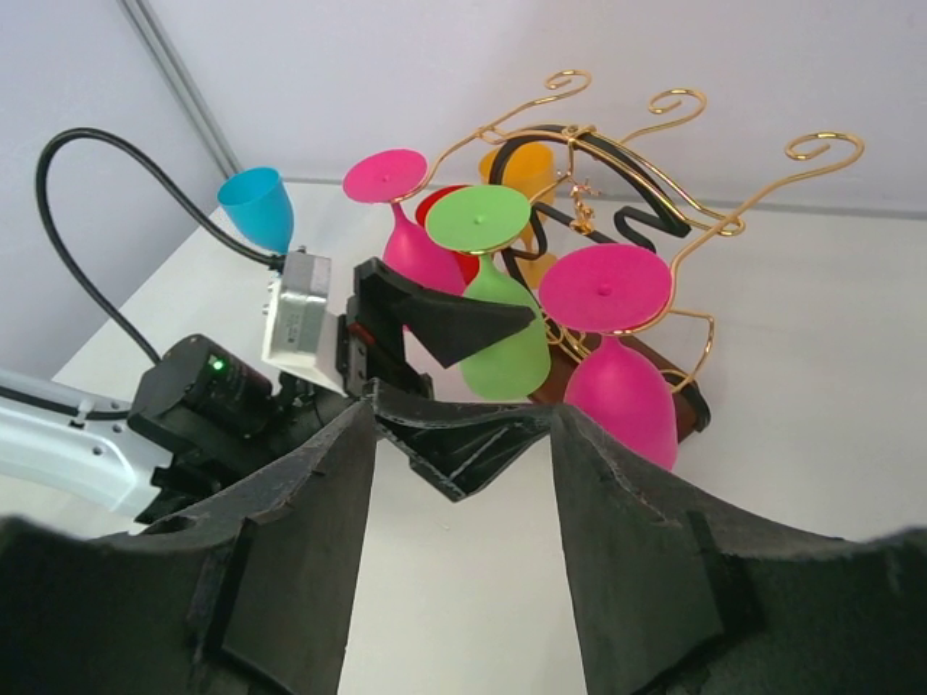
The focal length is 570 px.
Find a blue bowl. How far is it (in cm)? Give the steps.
Location: (252, 196)
Opposite edges: (235, 222), (290, 202)
Span in the image = √((290 − 235)² + (222 − 202)²) = 59 px
Real span ≈ 7.3 cm
Depth = focal length × real span ÷ span in the image = 570 × 7.3 ÷ 59 = 70.5 cm
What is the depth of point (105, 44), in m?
0.86
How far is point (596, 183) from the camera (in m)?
0.84
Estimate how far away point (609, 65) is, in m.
0.71
